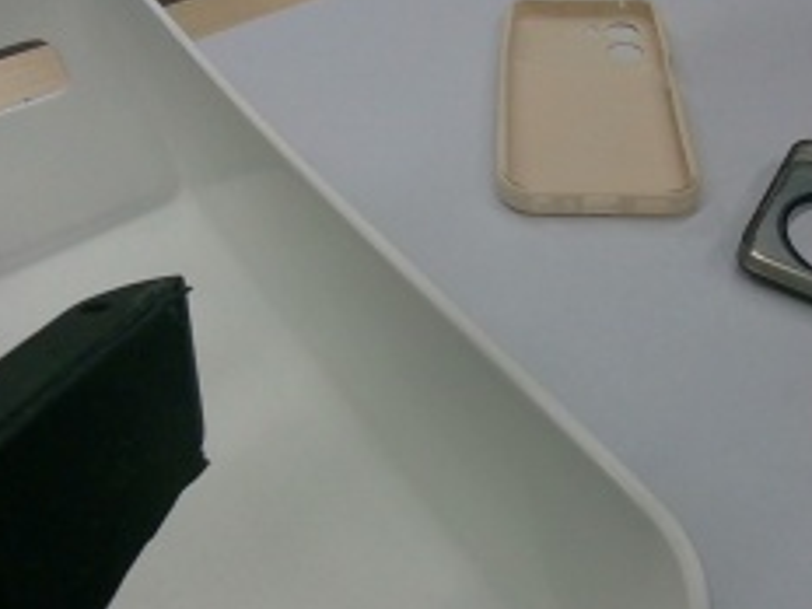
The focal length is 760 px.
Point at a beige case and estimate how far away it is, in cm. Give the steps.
Pixel: (596, 106)
Edges: (498, 108), (680, 108)
Apparent span = 680 - 498 = 182 px
True span ≈ 8.5 cm
Depth = focal length × true span / apparent span = 760 × 8.5 / 182 = 35.5 cm
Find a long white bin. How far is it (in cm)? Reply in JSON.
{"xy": [460, 334], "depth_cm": 13.9}
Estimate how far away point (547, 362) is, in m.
0.25
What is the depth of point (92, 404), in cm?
6.9
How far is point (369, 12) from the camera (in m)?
0.43
